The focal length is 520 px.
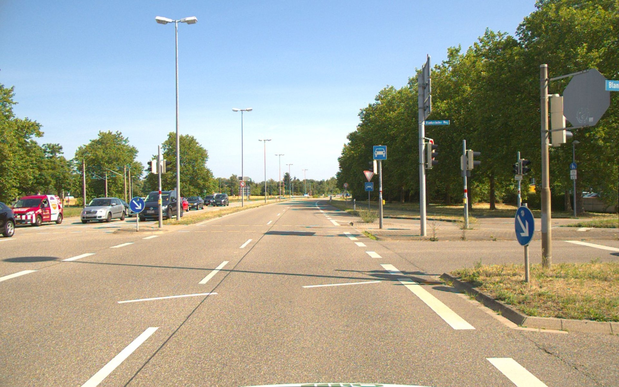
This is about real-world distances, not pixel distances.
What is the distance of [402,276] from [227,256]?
490cm

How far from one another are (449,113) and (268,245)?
116 ft

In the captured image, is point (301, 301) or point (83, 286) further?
point (83, 286)

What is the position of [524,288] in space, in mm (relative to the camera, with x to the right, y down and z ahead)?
(3025, 1343, 7511)

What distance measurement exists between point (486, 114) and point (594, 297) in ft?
97.3

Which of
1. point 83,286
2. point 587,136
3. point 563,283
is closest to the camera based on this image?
point 563,283

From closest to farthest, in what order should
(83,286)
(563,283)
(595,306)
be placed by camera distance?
1. (595,306)
2. (563,283)
3. (83,286)

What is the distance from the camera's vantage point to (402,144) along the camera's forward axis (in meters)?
53.0

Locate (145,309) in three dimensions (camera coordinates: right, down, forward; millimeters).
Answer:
(-2262, 1517, 6961)

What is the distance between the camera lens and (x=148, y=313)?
6.67 m

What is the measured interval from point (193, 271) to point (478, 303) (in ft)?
18.2

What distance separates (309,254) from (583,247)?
793 centimetres

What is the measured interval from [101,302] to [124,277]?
2455 mm

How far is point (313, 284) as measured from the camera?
29.1 ft

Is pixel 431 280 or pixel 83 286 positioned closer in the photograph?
pixel 83 286

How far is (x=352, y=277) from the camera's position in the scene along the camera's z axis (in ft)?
31.8

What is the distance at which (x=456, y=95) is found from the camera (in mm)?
48336

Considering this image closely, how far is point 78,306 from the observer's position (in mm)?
7152

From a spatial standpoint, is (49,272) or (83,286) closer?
(83,286)

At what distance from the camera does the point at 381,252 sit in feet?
45.1

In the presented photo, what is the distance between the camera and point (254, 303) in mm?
7341

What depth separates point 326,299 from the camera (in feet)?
24.7

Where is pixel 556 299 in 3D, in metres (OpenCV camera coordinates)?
(3.18, 1.37, 6.85)
